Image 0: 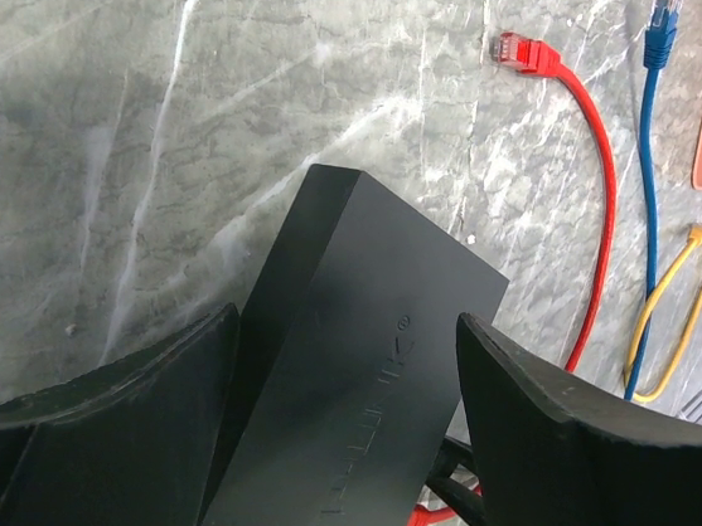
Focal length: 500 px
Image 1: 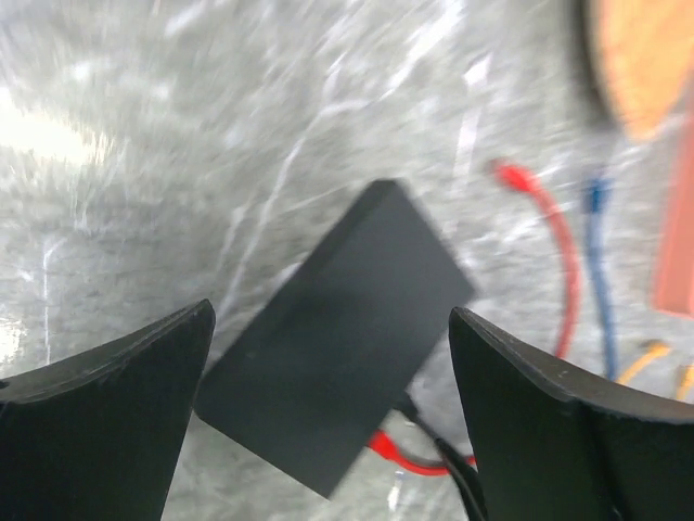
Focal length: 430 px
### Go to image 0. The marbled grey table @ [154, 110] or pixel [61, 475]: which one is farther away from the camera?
the marbled grey table @ [154, 110]

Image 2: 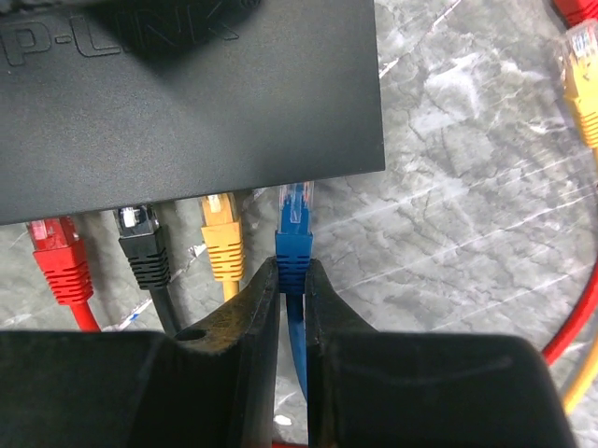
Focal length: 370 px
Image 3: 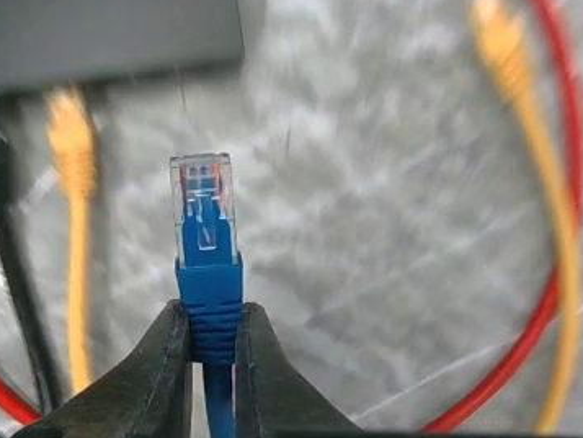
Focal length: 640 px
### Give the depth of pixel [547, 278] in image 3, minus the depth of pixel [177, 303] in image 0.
9.7 centimetres

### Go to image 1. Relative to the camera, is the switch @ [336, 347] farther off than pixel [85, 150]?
yes

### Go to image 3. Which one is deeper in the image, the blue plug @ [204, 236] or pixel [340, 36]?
pixel [340, 36]

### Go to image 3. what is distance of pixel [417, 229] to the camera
23.2 centimetres

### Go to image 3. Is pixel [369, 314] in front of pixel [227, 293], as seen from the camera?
no

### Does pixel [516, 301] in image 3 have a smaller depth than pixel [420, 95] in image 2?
no

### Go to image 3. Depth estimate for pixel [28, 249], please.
21.2 centimetres

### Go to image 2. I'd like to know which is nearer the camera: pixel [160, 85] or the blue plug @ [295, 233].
pixel [160, 85]

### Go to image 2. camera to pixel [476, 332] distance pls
17.0 centimetres

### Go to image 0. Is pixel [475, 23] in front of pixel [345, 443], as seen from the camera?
no

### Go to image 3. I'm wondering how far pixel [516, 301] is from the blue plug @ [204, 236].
15.2 centimetres

